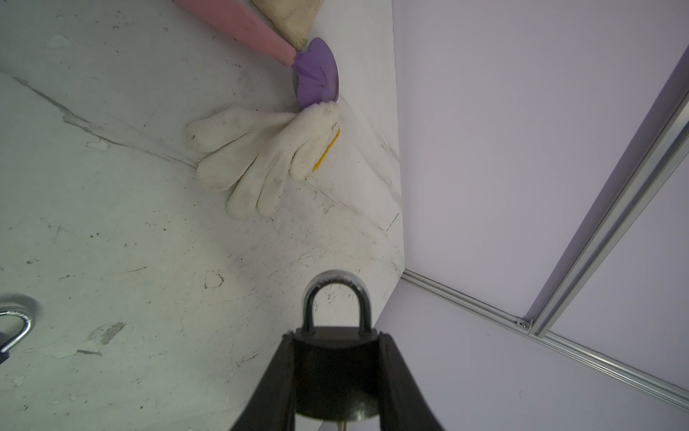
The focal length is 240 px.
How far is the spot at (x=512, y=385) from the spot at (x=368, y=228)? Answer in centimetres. 55.2
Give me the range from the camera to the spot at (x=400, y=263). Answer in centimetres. 79.5
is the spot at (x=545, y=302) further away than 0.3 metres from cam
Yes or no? Yes
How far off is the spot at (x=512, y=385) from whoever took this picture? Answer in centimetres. 62.5
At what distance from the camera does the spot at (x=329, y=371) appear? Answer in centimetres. 8.5
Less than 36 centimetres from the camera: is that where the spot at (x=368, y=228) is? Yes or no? No
